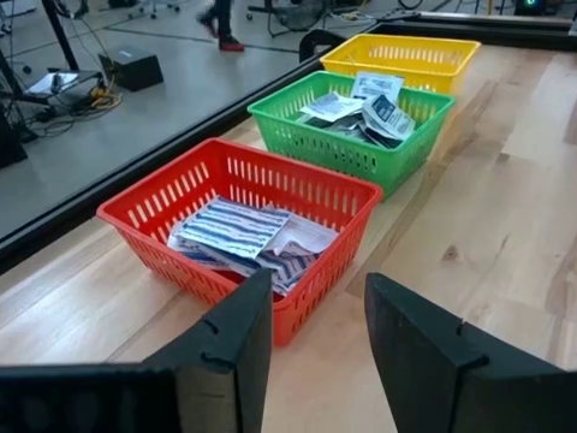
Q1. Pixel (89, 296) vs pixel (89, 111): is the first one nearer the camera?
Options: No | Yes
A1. Yes

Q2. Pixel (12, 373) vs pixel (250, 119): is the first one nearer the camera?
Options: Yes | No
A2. Yes

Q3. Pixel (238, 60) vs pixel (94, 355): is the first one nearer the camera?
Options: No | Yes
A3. No

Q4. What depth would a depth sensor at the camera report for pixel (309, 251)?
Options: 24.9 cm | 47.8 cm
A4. 24.9 cm

